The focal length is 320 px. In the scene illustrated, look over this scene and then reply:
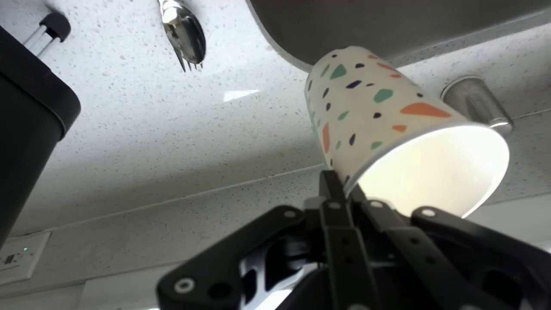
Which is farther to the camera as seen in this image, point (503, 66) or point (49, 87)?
point (503, 66)

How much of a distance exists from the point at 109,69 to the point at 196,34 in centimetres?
10.9

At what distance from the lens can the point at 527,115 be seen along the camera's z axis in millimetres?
381

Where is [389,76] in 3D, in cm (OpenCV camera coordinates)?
(6.1, -4.3, 17.3)

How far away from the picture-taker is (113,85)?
32.4 centimetres

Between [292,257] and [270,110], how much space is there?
0.255 meters

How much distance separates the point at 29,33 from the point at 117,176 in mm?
212

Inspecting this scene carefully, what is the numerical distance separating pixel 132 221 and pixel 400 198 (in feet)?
1.410

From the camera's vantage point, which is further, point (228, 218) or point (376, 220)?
point (228, 218)

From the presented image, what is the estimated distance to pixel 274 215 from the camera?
0.119m

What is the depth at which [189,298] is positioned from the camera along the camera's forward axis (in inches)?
3.19

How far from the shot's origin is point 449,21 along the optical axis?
299 millimetres

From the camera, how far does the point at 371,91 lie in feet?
0.537

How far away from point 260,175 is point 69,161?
0.251 m

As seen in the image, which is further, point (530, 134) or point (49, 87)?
point (530, 134)

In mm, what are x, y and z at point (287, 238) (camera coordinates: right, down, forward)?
(3, 30, 114)

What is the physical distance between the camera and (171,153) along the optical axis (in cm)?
40.9

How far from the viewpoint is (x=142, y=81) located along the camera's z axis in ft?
1.057

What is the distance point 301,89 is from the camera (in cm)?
33.9

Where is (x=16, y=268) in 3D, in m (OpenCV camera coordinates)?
(-0.417, 0.178, 0.504)

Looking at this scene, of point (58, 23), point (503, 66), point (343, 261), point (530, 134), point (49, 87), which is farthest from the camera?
point (530, 134)

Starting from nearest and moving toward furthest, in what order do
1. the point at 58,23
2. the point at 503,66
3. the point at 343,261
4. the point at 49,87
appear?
the point at 343,261
the point at 49,87
the point at 58,23
the point at 503,66

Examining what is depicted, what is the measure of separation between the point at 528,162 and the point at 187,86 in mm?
373
